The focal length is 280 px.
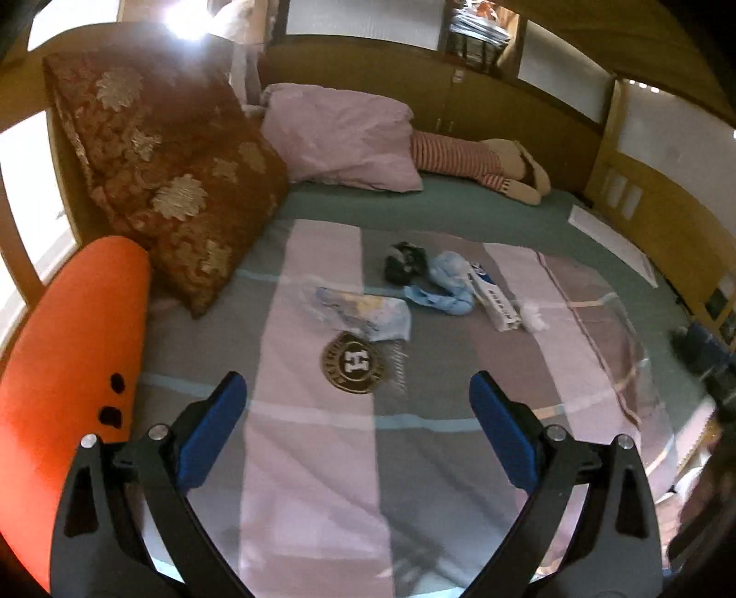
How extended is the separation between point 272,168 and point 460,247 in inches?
16.15

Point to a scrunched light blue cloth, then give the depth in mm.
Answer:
(444, 285), 408 mm

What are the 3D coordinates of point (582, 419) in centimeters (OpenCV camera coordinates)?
(31.8, 17.2, 27.5)

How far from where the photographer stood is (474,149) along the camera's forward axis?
2.936 feet

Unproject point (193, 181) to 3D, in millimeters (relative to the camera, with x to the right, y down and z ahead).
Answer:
(-225, -159, 319)

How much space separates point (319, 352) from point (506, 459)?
0.273 metres

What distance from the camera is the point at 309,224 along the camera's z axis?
54.0 centimetres

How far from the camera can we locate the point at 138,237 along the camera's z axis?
0.941 feet

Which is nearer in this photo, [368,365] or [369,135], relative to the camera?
[368,365]

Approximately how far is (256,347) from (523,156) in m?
1.153

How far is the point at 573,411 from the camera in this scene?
0.936ft

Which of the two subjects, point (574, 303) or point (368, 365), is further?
point (574, 303)

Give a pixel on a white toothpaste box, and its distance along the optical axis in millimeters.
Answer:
(495,299), 401 millimeters

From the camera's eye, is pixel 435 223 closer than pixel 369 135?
Yes

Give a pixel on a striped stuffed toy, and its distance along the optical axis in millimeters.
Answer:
(479, 161), 889 millimeters

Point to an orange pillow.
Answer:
(74, 368)

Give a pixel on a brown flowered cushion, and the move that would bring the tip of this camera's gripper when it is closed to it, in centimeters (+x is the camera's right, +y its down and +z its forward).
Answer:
(166, 184), offset (-25.3, -18.4, 16.1)

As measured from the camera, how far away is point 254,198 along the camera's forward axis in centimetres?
42.3

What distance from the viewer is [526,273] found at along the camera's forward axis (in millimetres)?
513

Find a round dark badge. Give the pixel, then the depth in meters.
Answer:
(353, 364), 0.321 meters

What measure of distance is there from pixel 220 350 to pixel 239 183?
0.253 meters

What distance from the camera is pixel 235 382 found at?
100mm

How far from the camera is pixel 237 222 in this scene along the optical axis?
0.383 metres
